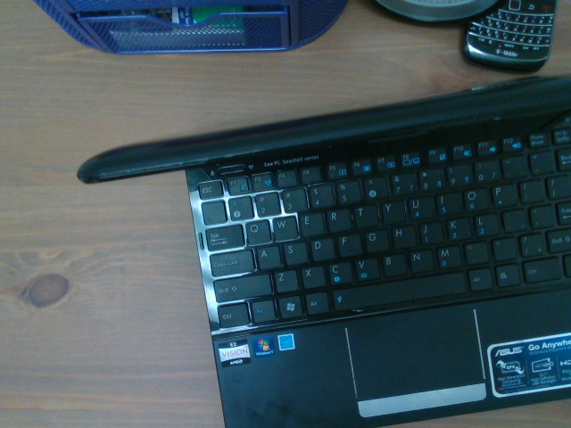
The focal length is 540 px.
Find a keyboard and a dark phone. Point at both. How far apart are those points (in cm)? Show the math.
Keyboard: at (375, 235), depth ≈ 34.6 cm
Dark phone: at (510, 35), depth ≈ 36.8 cm
Offset in the image plane ≈ 16.4 cm
Depth offset = 36.8 - 34.6 = 2.2 cm
Total distance = √(offset in the image plane² + depth offset²) = √(16.4² + 2.2²) = 16.5 cm
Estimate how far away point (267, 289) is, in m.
0.345
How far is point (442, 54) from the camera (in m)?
0.380
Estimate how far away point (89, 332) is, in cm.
37.0
